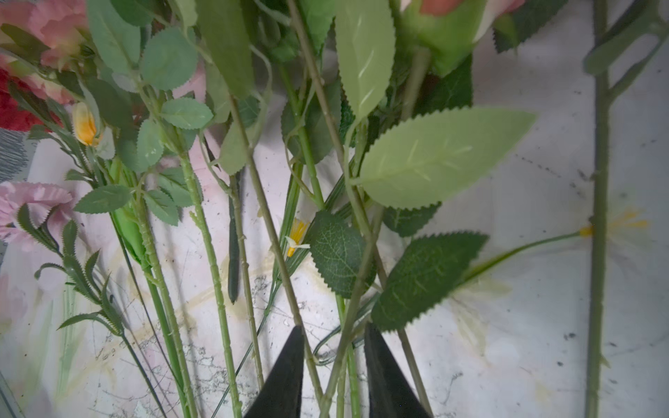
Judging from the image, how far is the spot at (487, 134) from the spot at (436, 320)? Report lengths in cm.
roughly 10.8 centimeters
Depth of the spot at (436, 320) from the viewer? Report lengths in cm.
roughly 13.3 centimeters
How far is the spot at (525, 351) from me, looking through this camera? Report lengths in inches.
roughly 4.7 inches
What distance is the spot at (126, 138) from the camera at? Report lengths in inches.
roughly 7.5 inches
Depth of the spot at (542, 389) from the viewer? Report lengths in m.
roughly 0.116 meters
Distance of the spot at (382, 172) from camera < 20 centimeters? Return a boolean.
true
